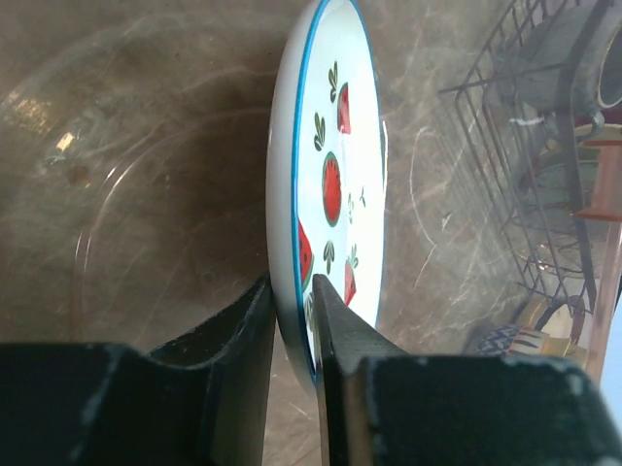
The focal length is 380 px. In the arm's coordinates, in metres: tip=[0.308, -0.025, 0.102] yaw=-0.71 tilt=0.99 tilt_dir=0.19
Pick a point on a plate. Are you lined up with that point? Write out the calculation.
Plate: at (327, 154)
Spot straight below the gripper: (190, 246)
Offset right in the picture ≈ 0.047 m
Offset up in the picture ≈ 0.051 m
Picture right, in the arm's axes = (cos(yaw), sin(yaw)) = (cos(-0.71), sin(-0.71)) = (0.758, -0.652)
Picture up, in the arm's axes = (-sin(yaw), cos(yaw)) = (0.652, 0.758)
Move = offset right × picture right + offset up × picture up = 0.047 × (0.758, -0.652) + 0.051 × (0.652, 0.758) = (0.069, 0.008) m
Target = tip + move = (0.308, -0.025) + (0.069, 0.008) = (0.377, -0.017) m
Distance to move = √(0.069² + 0.008²) = 0.069 m
Lined up (within 0.02 m)? 0.069 ≥ 0.02, so no
